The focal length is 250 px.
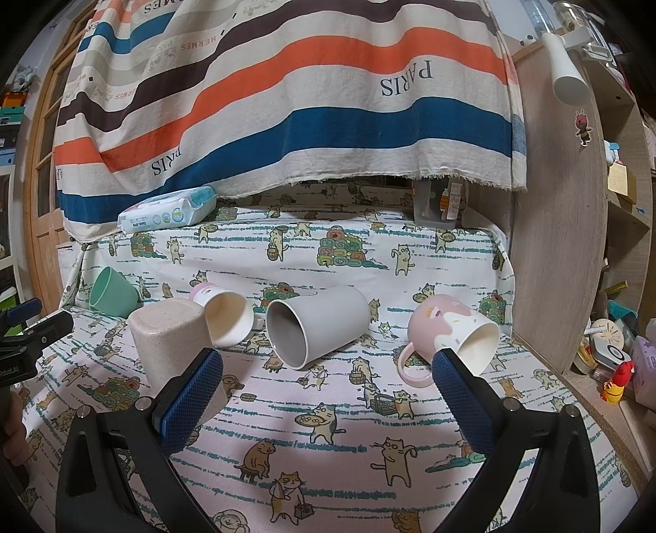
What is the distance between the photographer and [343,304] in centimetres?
29.9

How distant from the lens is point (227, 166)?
41.5 centimetres

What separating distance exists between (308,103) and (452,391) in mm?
377

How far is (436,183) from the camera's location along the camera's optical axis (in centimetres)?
34.4

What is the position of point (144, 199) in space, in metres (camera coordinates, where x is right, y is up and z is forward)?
(-0.445, 0.187, 0.472)

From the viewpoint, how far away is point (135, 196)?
457 millimetres

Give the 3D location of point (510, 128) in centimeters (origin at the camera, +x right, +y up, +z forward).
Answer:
(29.2, 23.7, 27.1)

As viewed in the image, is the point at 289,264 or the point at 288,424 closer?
the point at 288,424

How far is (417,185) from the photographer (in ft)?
1.216

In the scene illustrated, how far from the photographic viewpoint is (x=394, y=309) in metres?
0.414

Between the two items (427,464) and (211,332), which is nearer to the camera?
(427,464)

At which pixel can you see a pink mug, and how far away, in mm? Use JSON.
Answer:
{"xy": [449, 334], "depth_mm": 232}

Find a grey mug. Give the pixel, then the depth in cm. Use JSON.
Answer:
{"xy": [318, 324], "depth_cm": 26.3}

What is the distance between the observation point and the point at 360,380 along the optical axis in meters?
0.262

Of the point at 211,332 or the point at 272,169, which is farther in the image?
the point at 272,169

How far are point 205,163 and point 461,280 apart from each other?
0.531m

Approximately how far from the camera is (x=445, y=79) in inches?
9.61

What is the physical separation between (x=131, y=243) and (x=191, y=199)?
0.577 ft

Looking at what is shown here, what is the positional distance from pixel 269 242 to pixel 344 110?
0.773 feet
